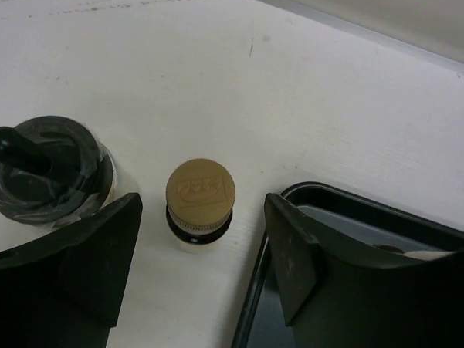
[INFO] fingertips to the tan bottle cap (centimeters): 3.1
